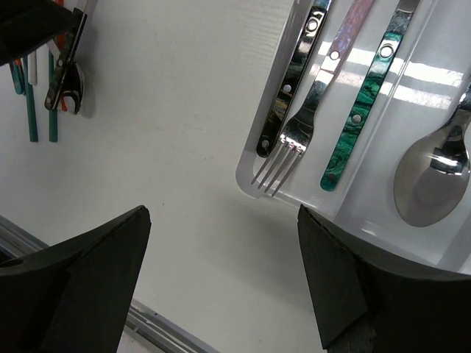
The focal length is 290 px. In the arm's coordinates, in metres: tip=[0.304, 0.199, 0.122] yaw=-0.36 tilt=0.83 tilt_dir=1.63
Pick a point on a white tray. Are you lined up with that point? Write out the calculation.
White tray: at (424, 81)
Going straight down, the gripper lands at: (278, 184)
Error right in the picture ~ 0.098 m
Error up in the picture ~ 0.077 m
Picture right, in the arm's axes = (cos(yaw), sin(yaw)) = (cos(-0.36), sin(-0.36)) = (0.936, -0.352)
Picture up, in the arm's axes = (-sin(yaw), cos(yaw)) = (0.352, 0.936)
Move = error right * picture right + error up * picture up = 0.098 * (0.936, -0.352) + 0.077 * (0.352, 0.936) = (0.119, 0.038) m
New position = tip + move = (0.304, 0.199) + (0.119, 0.038) = (0.423, 0.237) m
Length of the move = sqrt(0.119**2 + 0.038**2) = 0.125 m
Lined up (within 0.02 m)? 0.125 >= 0.02, so no
